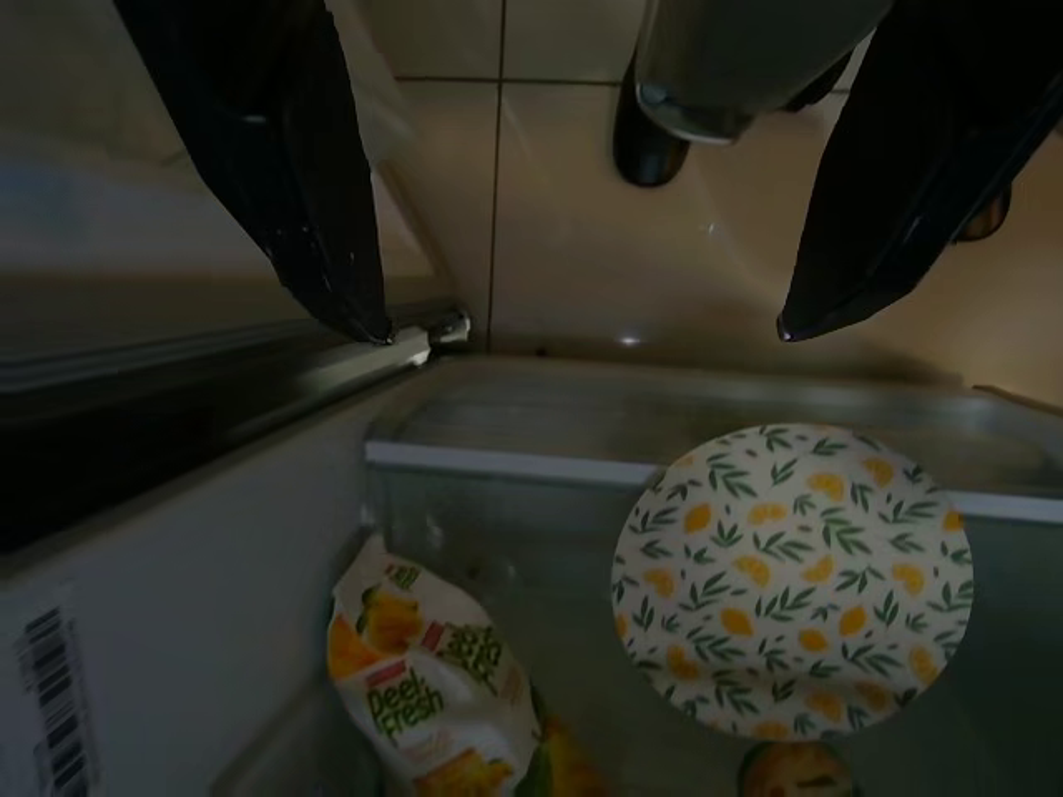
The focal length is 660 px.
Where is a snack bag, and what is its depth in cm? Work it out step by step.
Position in the image: (422, 671)
Endpoints: (373, 743), (507, 651)
Size in the image = sqrt((507 - 373)**2 + (743 - 651)**2) = 163 px
Physical size ~ 6.0 cm
Distance = focal length * physical size / size in the image = 660 * 6.0 / 163 = 24.3 cm
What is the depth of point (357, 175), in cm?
9.4
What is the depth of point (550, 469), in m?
0.262
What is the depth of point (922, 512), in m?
0.243
